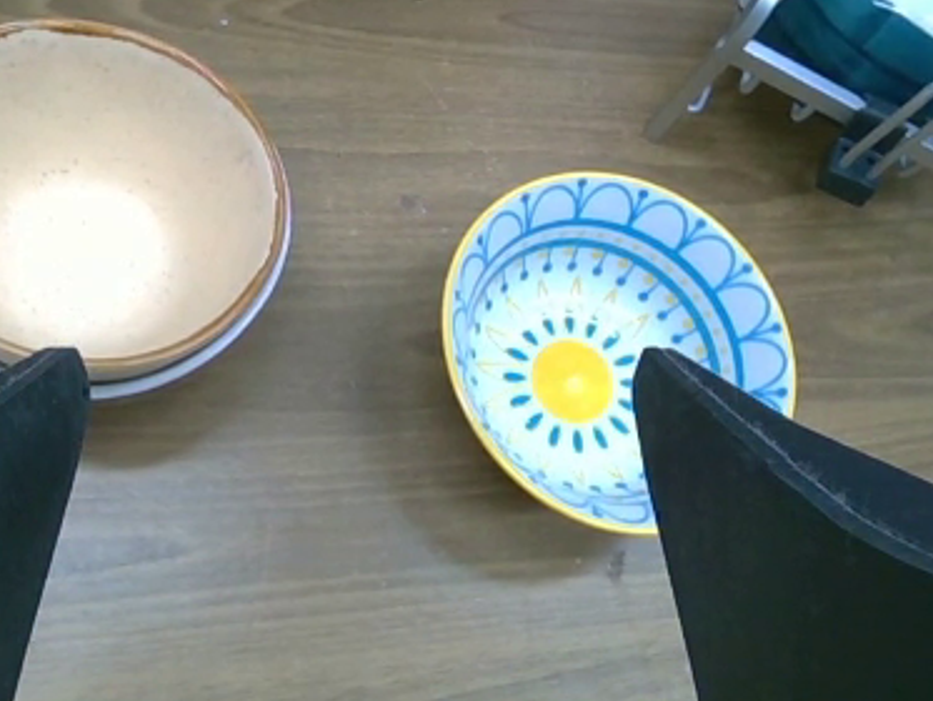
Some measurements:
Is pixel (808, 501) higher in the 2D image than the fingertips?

no

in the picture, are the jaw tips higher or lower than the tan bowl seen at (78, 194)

lower

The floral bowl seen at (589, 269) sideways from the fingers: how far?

right 3.0 in

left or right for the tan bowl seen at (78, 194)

left

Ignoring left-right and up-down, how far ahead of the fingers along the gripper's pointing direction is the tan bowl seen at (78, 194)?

~5.5 in

